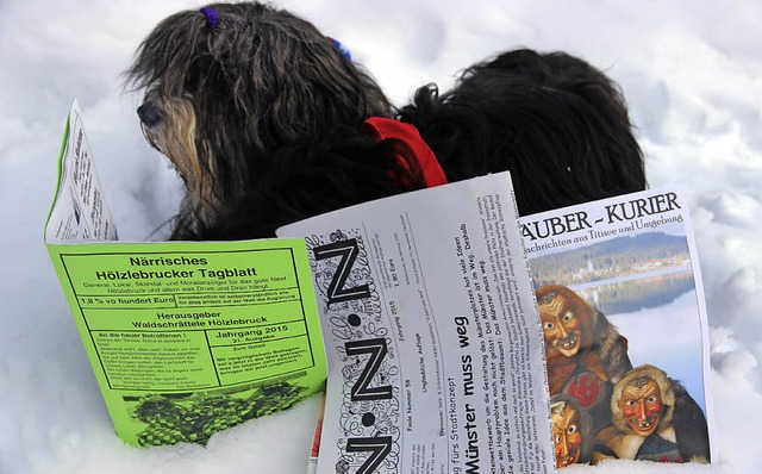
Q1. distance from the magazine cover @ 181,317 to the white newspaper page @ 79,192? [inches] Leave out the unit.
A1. 5.3

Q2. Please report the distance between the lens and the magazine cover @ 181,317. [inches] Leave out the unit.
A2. 34.5

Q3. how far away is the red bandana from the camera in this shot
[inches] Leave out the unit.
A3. 40.0

